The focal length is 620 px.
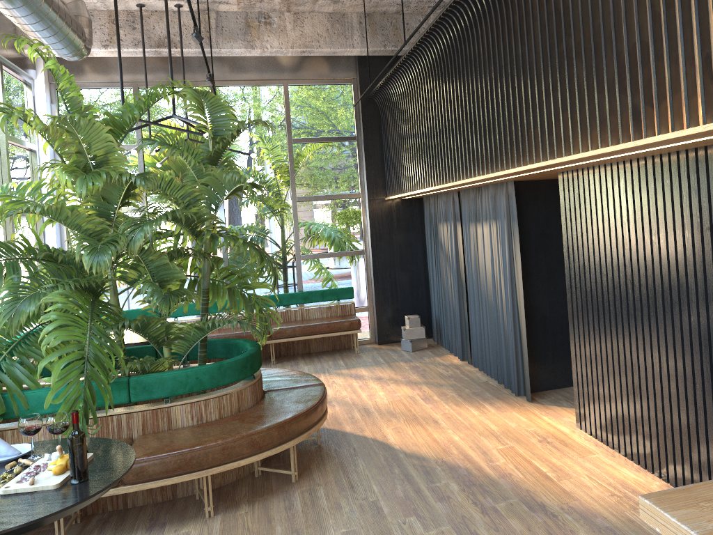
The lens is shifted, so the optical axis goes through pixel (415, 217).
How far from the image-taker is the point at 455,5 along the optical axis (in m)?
5.08

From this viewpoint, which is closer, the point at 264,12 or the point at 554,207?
the point at 554,207

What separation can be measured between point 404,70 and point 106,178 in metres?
3.69

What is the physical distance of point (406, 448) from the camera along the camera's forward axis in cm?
473

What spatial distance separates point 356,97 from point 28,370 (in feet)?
18.7

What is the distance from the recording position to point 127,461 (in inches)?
110

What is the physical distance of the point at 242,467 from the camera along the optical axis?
4399 mm

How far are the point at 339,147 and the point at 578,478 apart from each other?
19.4 feet

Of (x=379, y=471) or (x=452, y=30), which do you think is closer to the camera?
(x=379, y=471)

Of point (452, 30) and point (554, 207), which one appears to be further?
point (554, 207)

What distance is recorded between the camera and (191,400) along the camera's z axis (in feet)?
13.7

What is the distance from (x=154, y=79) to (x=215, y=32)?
3.93ft

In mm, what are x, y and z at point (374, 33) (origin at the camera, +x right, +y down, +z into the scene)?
(-541, -2410, 8060)

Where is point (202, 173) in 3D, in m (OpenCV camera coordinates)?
(-1.68, -0.35, 4.87)

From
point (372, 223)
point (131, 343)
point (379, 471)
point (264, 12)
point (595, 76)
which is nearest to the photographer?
point (595, 76)

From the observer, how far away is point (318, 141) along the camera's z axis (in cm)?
867

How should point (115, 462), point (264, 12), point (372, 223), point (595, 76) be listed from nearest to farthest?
point (115, 462) < point (595, 76) < point (264, 12) < point (372, 223)

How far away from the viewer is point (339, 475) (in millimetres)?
4315

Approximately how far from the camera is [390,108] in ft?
26.7

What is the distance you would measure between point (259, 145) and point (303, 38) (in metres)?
1.62

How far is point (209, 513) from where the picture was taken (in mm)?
3872

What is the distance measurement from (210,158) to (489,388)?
3449 millimetres

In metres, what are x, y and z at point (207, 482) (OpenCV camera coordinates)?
(-1.42, 1.81, 4.23)
